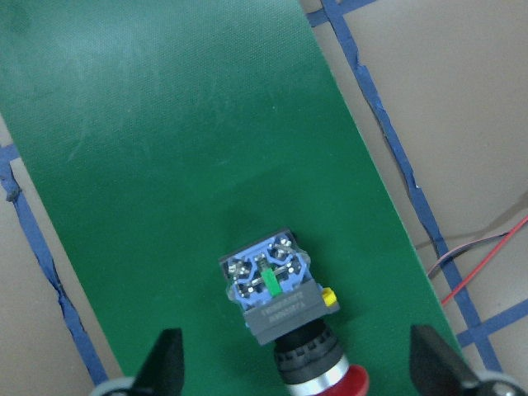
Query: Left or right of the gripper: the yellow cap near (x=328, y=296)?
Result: right
